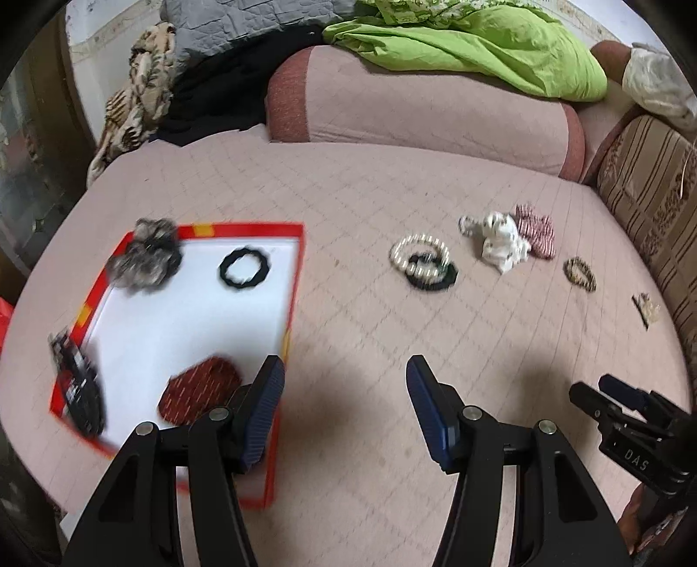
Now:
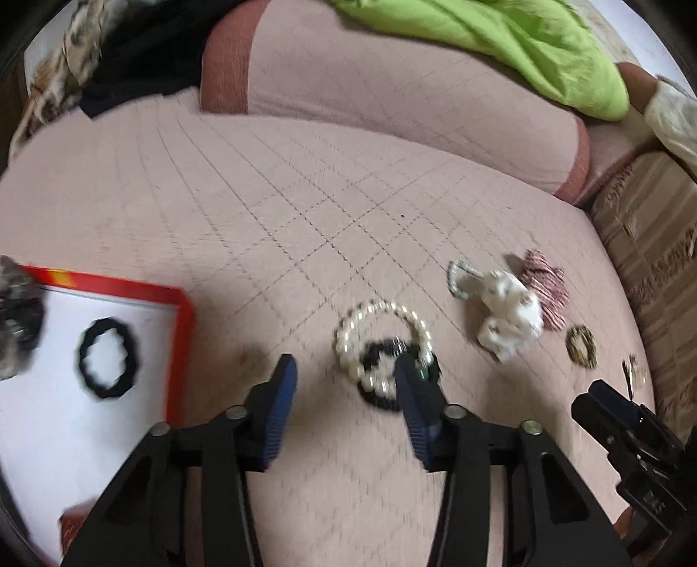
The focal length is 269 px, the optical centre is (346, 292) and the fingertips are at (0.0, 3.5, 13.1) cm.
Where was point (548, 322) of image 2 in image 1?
[539, 250]
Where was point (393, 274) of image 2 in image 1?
[423, 223]
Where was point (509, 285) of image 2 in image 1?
[495, 217]
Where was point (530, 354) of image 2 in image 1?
[530, 273]
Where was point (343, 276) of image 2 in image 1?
[392, 224]
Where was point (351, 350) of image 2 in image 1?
[400, 258]
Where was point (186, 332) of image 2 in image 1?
[302, 252]
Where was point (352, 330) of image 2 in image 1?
[399, 249]
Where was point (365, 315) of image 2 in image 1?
[406, 242]
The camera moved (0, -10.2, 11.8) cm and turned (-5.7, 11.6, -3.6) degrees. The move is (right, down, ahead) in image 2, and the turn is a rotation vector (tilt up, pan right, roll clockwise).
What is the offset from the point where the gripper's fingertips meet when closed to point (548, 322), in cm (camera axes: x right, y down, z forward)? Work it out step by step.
In image 1: (539, 250)
Lens distortion: too large to triangulate
Depth by eye ≈ 20.8 cm
Right of the camera ≈ 19.8 cm
Down from the camera ≈ 3.0 cm
Offset = (right, down, depth) − fingertips = (19.8, 3.0, 20.8) − (0.0, 3.5, 13.1) = (19.8, -0.5, 7.7) cm
Would closing now pinch that exact spot? no
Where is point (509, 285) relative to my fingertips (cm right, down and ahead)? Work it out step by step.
In image 1: (495, 217)
Lens distortion: too large to triangulate
Depth by eye ≈ 17.6 cm
Right of the camera ≈ 12.3 cm
Down from the camera ≈ -0.6 cm
Offset = (right, down, depth) − fingertips = (12.3, -0.6, 17.6) − (0.0, 3.5, 13.1) = (12.3, -4.1, 4.5) cm
Would closing now pinch that exact spot? no
